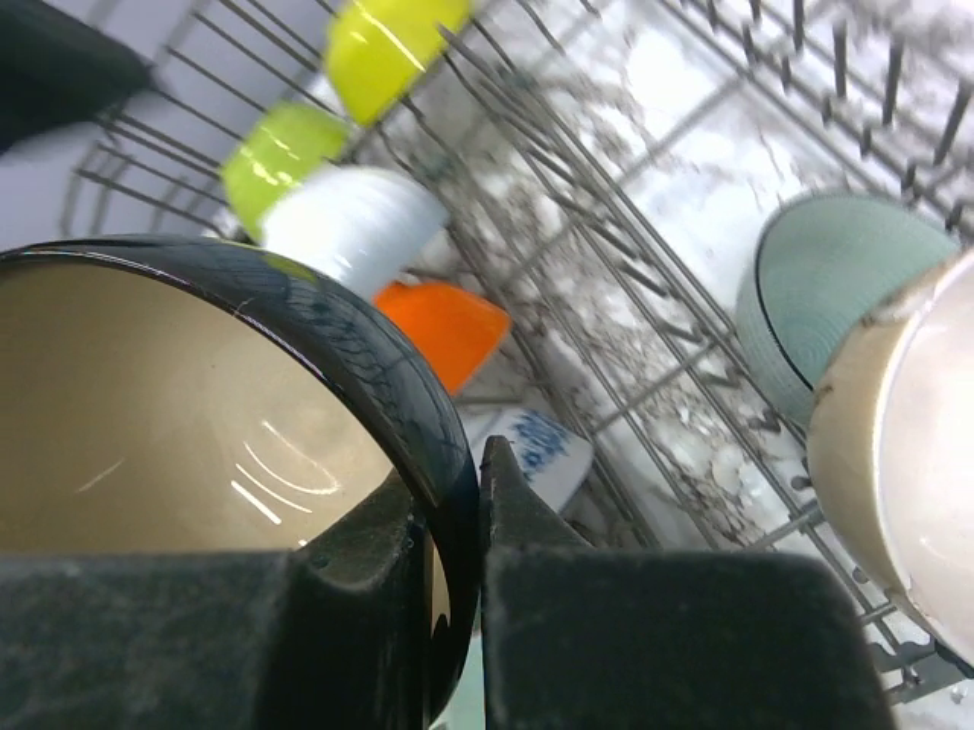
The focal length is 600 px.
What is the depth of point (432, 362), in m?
0.28
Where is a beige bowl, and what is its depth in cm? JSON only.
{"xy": [904, 437], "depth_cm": 18.6}
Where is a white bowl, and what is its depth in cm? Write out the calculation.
Location: (353, 224)
Edge pixels: (294, 190), (417, 253)
Apparent size = √((417 - 294)² + (253 - 190)²) = 138 px
Actual size ≈ 7.4 cm
Distance = focal length × actual size / apparent size = 600 × 7.4 / 138 = 32.2 cm
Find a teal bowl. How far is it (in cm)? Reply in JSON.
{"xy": [837, 251], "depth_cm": 25.9}
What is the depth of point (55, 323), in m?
0.12
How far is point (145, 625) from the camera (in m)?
0.03
